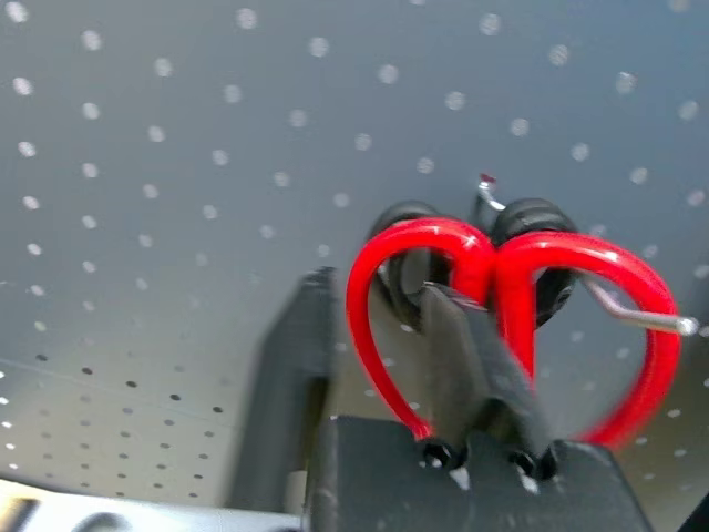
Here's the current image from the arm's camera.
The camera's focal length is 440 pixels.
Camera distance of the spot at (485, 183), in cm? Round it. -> Approximately 15 centimetres.
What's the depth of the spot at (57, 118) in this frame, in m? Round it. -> Approximately 0.15 metres.
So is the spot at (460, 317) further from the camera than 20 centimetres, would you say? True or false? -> False.
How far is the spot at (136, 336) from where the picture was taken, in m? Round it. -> Approximately 0.21 metres.
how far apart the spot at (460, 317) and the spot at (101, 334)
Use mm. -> Approximately 181 millimetres.
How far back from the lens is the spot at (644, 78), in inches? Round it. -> Approximately 5 inches.
